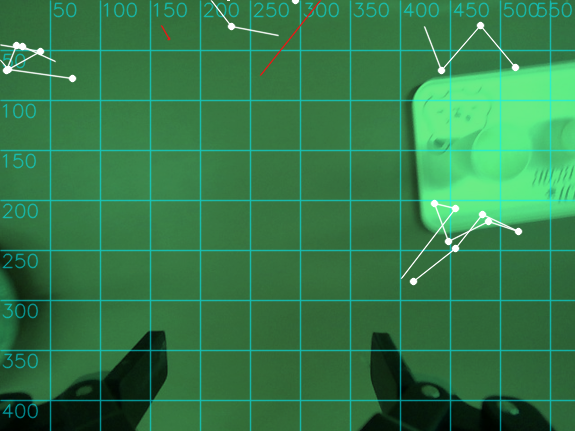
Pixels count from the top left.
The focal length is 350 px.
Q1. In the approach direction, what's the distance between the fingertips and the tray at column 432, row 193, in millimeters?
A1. ~361 millimetres.

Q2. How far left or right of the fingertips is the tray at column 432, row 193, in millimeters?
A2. 222 millimetres to the right.

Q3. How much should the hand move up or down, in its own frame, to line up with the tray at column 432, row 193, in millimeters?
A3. 70 millimetres up.

